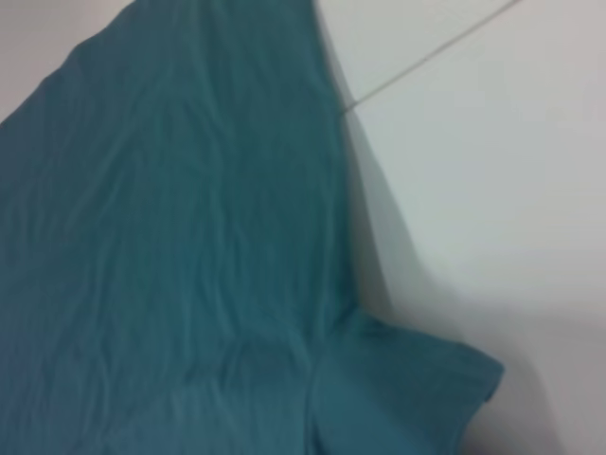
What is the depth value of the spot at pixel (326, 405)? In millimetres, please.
The spot at pixel (326, 405) sits about 316 mm away.
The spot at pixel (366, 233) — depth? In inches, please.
It's roughly 13.9 in from the lens.
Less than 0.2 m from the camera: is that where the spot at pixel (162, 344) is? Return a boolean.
false
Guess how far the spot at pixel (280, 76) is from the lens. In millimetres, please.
The spot at pixel (280, 76) sits about 449 mm away.
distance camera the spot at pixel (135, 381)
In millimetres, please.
430 mm, roughly.
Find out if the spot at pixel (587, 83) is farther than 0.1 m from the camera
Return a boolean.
true
